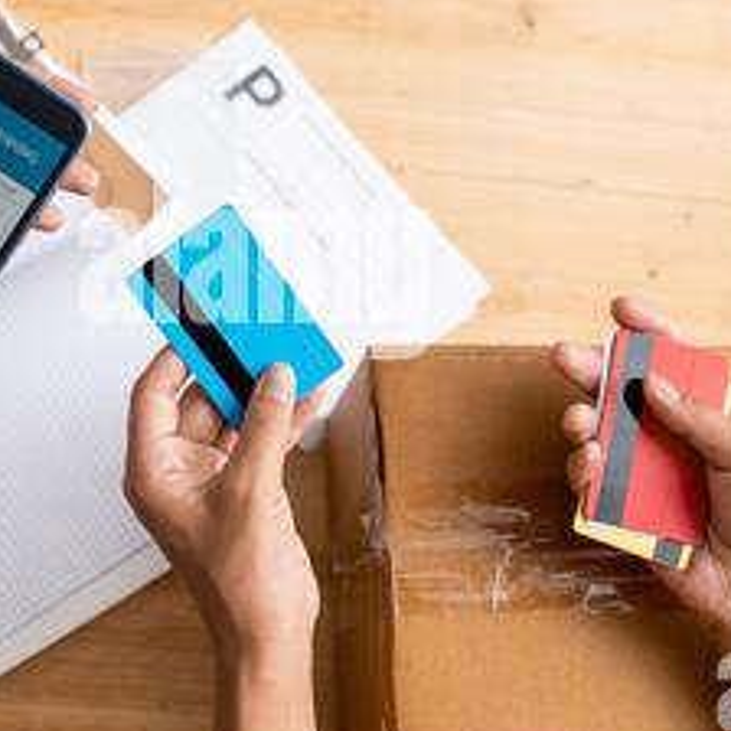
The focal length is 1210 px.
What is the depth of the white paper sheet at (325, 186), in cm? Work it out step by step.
Opposite edges: (182, 66), (428, 345)
Actual size: about 22.8 cm
Size in pixels = sqrt((428 - 182)^2 + (345 - 66)^2) = 372 px
Distance from the camera = focal length * actual size / size in pixels = 1210 * 22.8 / 372 = 74.2 cm
